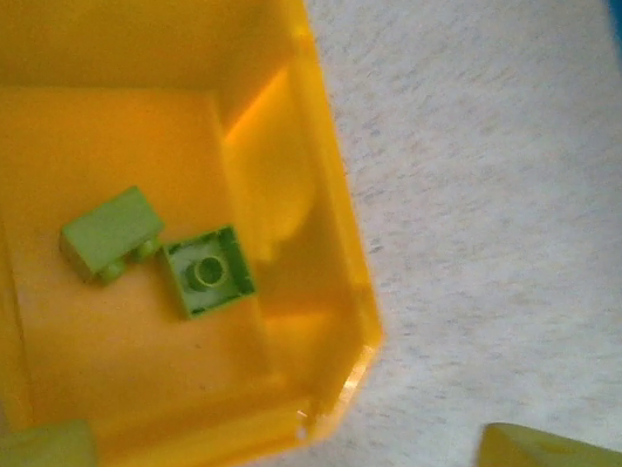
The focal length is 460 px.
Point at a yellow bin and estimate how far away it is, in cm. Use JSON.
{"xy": [49, 102], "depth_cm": 18.9}
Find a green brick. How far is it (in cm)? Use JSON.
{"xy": [115, 234], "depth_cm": 16.4}
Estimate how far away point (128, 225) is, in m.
0.17
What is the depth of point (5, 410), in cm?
10.4
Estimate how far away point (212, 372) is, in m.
0.20
